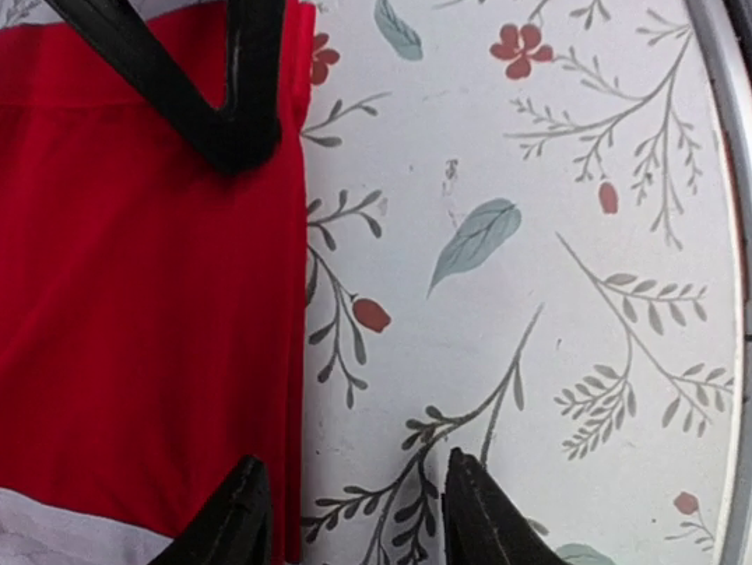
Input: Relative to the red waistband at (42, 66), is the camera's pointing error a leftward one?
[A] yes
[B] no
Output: B
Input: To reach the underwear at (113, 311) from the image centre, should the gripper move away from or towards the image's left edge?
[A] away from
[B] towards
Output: B
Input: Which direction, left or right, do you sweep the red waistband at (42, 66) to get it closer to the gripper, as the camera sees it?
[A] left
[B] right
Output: B
